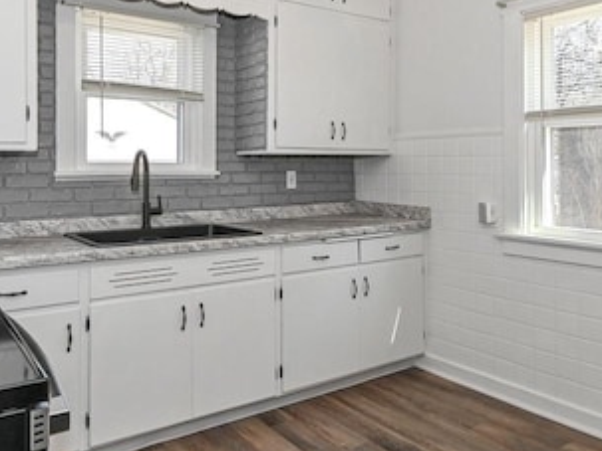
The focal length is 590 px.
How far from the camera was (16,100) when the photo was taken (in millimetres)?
2398

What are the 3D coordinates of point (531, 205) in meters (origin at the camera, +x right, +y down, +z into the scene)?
(1.19, -0.12, 3.22)

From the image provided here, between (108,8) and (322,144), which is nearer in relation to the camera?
(108,8)

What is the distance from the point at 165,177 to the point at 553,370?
224 cm

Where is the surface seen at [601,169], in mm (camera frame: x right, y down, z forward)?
(1430, -282, 2968)

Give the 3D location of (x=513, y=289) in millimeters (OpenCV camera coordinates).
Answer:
(1116, 321, 3310)

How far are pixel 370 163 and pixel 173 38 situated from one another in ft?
5.15

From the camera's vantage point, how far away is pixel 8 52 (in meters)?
2.35

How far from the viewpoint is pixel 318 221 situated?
144 inches

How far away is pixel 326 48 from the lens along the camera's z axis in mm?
3435

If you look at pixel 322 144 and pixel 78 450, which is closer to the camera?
pixel 78 450

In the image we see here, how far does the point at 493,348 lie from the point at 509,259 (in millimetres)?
513

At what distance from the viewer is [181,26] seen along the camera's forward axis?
10.6 feet

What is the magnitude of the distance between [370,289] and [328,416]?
0.74m

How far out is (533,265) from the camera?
3208mm

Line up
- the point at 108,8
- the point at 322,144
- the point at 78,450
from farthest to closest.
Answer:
the point at 322,144, the point at 108,8, the point at 78,450

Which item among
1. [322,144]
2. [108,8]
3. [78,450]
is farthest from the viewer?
[322,144]

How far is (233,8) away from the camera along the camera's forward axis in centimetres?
303

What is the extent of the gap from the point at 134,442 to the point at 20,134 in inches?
56.6

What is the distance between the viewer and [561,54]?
303cm

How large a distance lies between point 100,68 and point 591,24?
246 cm

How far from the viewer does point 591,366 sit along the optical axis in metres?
3.03
